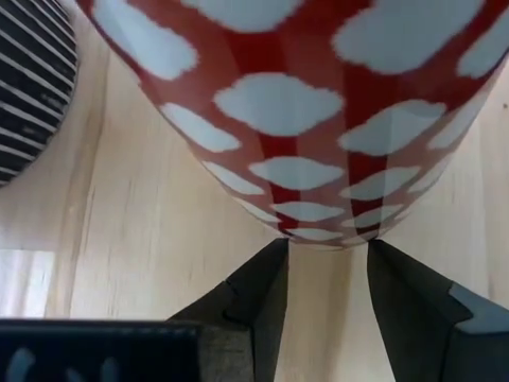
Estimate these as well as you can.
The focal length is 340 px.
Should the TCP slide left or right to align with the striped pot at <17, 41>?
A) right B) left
B
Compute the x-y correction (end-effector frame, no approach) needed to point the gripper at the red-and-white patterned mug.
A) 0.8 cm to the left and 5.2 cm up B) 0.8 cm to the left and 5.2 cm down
A
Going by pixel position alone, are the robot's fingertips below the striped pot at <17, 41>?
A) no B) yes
B
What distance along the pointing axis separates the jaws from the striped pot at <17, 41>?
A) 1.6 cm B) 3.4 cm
B
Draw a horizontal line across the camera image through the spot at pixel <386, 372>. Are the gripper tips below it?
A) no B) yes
A
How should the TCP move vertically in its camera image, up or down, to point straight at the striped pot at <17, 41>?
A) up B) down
A
